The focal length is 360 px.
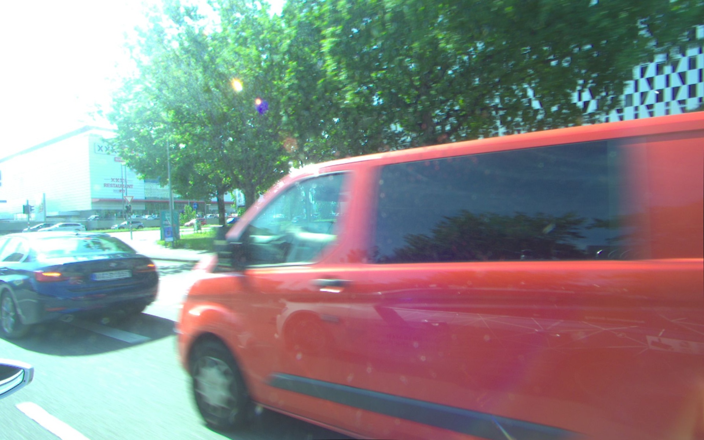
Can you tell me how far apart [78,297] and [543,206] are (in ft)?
18.4

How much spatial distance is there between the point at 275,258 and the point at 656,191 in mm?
2158

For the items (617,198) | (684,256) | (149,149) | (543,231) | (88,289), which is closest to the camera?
(684,256)

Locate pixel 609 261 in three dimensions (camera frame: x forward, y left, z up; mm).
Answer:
(1434, -1024, -135)

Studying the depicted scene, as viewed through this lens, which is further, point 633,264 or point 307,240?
point 307,240

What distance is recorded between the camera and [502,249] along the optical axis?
5.63 feet

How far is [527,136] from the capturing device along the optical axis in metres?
1.76

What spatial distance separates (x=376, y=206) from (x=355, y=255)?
297 mm

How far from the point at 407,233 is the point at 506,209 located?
58 centimetres

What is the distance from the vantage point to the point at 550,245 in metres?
1.61

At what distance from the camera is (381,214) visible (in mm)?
2051

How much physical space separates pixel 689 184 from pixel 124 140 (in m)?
20.0

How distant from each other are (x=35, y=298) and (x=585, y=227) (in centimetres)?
609

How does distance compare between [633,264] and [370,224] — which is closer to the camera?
[633,264]

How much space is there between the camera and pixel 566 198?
83.7 inches

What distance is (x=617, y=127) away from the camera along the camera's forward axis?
62.6 inches

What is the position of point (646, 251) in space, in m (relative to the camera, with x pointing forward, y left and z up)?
(1.35, -1.11, -0.09)

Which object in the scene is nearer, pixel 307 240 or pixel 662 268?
pixel 662 268

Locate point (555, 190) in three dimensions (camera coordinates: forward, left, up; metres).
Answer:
(2.09, -1.18, 0.20)

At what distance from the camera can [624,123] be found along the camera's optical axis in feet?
5.12

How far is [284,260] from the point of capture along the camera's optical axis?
8.08ft

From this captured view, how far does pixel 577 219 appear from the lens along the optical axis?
6.47 ft

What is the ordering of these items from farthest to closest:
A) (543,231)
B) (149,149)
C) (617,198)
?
1. (149,149)
2. (543,231)
3. (617,198)
